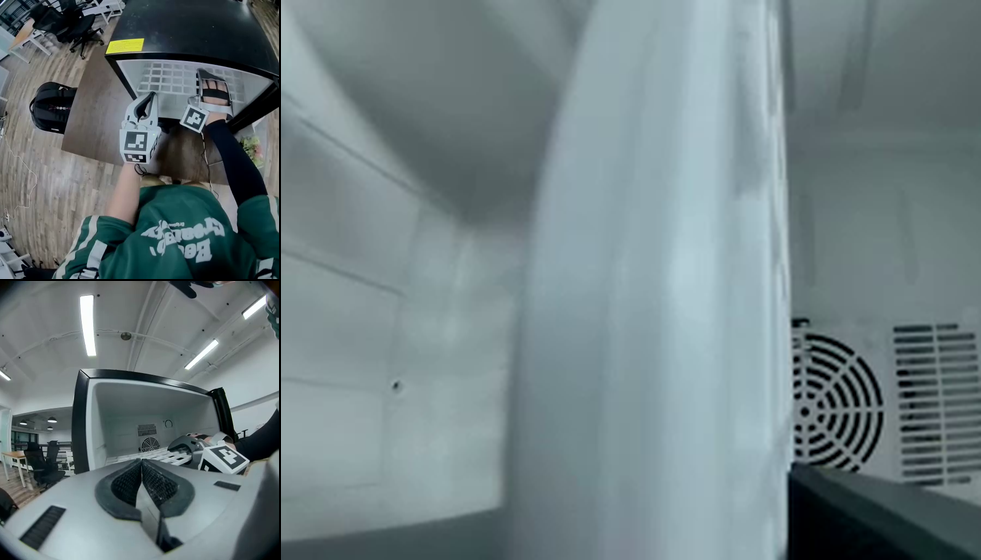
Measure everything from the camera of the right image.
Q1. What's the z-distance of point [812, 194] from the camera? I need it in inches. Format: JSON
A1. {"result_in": 8.5}

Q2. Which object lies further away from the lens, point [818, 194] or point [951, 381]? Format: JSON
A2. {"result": "point [818, 194]"}

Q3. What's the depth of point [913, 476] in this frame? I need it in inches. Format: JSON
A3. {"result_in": 5.9}

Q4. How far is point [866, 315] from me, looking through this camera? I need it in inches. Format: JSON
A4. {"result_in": 7.2}

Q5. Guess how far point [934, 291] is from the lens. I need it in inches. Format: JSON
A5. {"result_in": 6.7}

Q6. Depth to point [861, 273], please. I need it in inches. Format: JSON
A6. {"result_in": 7.5}

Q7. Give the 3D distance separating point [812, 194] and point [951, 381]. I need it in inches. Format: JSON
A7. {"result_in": 5.2}

